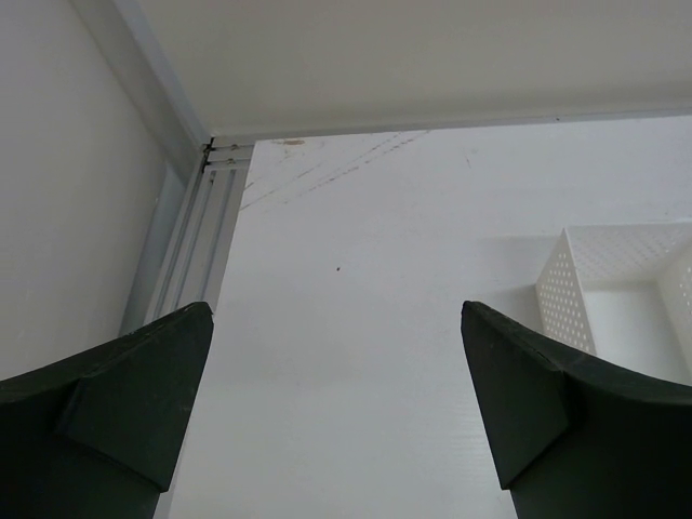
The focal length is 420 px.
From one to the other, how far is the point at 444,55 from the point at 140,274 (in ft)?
1.61

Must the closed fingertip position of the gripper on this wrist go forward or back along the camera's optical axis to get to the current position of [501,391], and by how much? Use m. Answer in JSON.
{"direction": "back", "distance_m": 0.041}

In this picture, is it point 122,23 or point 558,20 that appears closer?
point 558,20

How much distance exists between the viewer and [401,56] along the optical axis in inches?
20.53

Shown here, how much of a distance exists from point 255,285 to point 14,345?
22.6 cm

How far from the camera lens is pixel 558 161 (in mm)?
517

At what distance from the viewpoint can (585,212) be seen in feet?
1.55

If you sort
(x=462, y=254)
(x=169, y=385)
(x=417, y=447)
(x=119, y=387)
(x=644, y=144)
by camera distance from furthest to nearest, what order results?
(x=644, y=144) > (x=462, y=254) > (x=417, y=447) > (x=169, y=385) > (x=119, y=387)

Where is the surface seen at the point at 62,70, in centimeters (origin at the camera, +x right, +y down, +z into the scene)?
(-31.3, -21.2, 45.6)

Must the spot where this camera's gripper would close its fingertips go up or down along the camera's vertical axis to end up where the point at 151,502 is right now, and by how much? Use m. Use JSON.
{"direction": "down", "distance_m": 0.043}

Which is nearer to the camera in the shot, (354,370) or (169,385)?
(169,385)

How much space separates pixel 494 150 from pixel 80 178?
1.636 feet

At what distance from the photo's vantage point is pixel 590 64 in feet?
1.71

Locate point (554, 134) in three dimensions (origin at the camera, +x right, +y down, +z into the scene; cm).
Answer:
(26.4, -16.9, 54.1)

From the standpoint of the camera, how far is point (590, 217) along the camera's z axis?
0.47 meters

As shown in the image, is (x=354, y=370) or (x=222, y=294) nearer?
(x=354, y=370)

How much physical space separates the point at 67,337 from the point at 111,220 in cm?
16.0

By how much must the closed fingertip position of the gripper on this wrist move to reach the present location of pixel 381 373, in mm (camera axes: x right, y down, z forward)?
(37, 87, 254)

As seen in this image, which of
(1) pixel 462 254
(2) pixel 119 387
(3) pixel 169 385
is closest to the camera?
(2) pixel 119 387

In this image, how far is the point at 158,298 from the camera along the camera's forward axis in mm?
509

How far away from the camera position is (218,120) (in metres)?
0.62

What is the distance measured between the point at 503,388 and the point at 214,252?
464 millimetres

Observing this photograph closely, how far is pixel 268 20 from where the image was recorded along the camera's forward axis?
487mm

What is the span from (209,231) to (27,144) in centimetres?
20.4

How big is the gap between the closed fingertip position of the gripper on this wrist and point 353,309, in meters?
0.29

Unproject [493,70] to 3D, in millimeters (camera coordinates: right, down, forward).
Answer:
(184, -247, 533)

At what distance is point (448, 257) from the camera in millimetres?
463
